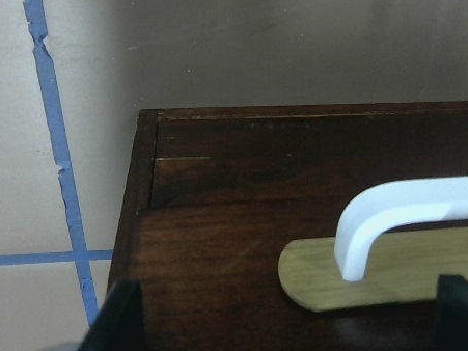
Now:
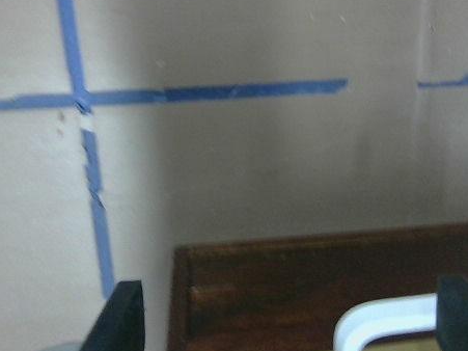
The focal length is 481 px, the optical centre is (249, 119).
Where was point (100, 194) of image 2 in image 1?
[45, 41]
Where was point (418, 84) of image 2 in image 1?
out of view
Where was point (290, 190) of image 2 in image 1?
[285, 51]
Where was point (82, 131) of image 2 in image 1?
out of view
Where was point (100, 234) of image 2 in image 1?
[50, 91]
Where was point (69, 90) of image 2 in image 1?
out of view
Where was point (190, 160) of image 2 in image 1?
[162, 4]
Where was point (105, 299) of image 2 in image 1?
[61, 166]
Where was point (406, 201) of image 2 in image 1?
[422, 73]
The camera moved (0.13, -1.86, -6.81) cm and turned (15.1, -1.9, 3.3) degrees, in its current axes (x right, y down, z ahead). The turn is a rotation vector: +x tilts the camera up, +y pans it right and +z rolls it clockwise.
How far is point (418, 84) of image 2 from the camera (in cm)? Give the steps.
Same point in image 1: out of view, so can't triangulate
Depth by eye: about 34.8 cm
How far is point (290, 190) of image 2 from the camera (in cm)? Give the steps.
Same point in image 1: (285, 51)
Lens distortion: small
With the camera's turn undone = (285, 51) rotated by (-15.1, 1.9, -3.3) degrees = (301, 176)
Shift in y = 176 - 190 = -14 px
Pixels from centre = 176 - 119 = 57 px
Depth = (focal length * move down - pixels from centre * move ahead) / shift = (481 * (-1.86) - 57 * (-6.81)) / (-14) = (-894.66 - (-388.17)) / (-14) = -506.49 / (-14) = 36.2 cm
